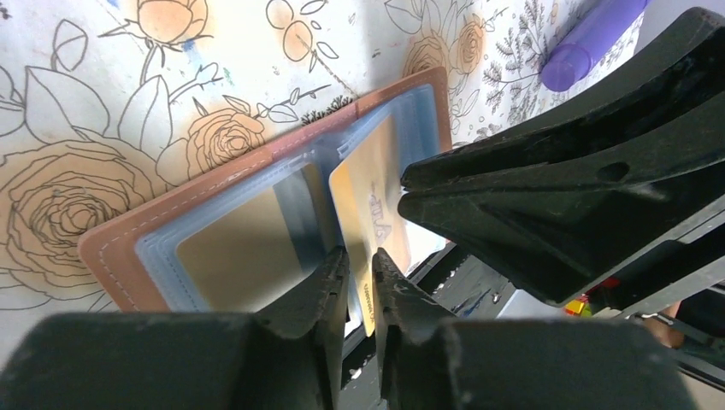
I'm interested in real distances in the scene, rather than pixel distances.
How far do you reckon the spot at (71, 148) is from the spot at (470, 63)? No need to be exact.
0.18 m.

For the spot at (450, 131) and the spot at (232, 223), how much farther from the camera is the first? No need to be exact.
0.10 m.

Please estimate how far the spot at (367, 264) lies from the spot at (566, 49). No need to be exact.
0.23 m.

Is the spot at (470, 63) more in the foreground than the spot at (71, 148)?
No.

Tell me how far it is between the spot at (450, 131) and the spot at (232, 223). No need to be exact.
0.14 m.

